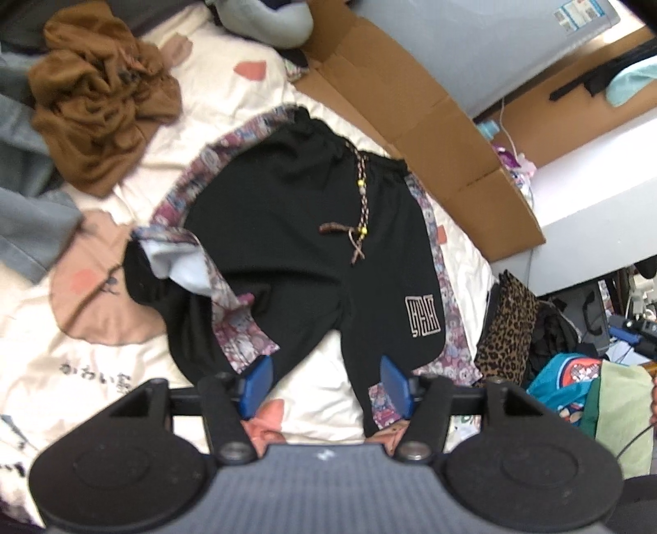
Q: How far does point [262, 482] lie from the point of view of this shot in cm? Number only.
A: 4.9
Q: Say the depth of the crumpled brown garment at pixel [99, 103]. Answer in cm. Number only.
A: 24.9
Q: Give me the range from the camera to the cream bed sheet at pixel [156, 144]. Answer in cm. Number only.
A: 36.1
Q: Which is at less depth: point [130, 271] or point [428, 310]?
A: point [130, 271]
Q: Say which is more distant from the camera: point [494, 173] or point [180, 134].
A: point [494, 173]
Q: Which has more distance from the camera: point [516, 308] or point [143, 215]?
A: point [516, 308]
